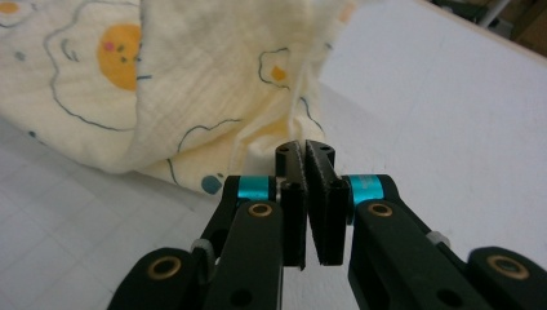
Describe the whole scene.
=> A black gripper with teal bands and brass-coloured fasteners reaches in from the bottom of the photo. In front of it, a crumpled cream cloth printed with smiling egg-like shapes and blue outlines lies on a white surface. Part of a darker background shows in the upper right corner.
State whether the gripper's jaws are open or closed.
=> Closed or nearly closed
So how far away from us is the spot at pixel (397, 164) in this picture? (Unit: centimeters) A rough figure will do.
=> Roughly 19 cm.
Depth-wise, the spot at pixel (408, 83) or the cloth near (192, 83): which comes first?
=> The cloth near (192, 83).
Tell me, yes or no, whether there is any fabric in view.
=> Yes
